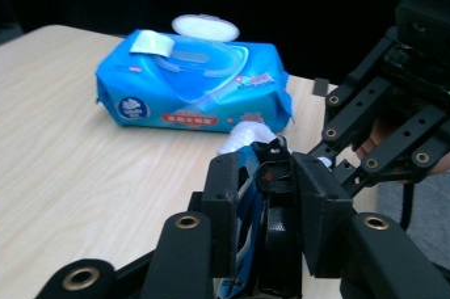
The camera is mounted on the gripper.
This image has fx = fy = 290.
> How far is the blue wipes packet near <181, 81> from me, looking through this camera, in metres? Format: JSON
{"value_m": 0.30}
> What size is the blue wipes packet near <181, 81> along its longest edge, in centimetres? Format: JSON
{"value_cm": 20}
